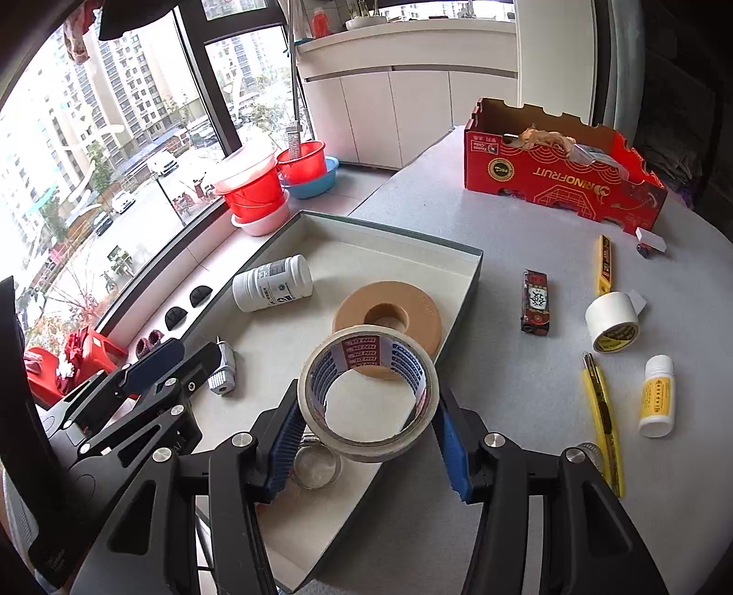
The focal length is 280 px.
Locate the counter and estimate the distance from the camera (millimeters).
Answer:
[527, 229], 279 millimeters

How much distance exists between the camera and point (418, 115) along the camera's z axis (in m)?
1.019

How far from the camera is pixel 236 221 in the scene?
4.049ft

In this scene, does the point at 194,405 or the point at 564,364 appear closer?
the point at 564,364

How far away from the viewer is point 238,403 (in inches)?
8.06

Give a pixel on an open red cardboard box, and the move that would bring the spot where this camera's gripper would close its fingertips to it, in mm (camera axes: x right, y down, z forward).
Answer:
[564,170], offset (230, -207, 117)

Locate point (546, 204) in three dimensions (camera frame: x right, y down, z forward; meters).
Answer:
(0.231, -0.142, 0.299)

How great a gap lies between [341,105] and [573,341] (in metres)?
1.507

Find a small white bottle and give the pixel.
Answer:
[658, 396]

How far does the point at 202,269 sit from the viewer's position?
1.250 meters

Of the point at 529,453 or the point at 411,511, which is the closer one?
the point at 529,453

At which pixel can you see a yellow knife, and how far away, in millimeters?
(603,412), 146 millimeters

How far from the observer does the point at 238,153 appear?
1.036 m

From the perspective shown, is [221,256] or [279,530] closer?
[279,530]

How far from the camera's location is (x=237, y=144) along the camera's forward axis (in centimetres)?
117.5

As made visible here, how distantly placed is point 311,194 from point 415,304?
139.0cm

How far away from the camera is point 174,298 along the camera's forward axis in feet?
3.847

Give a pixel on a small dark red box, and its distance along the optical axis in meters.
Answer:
[536,302], 0.208 meters

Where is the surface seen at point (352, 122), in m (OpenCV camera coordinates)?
(-0.092, -0.998, 1.238)

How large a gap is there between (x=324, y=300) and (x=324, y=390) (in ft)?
0.481

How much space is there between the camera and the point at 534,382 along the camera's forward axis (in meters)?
0.182

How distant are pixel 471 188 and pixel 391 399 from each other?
29.4 cm
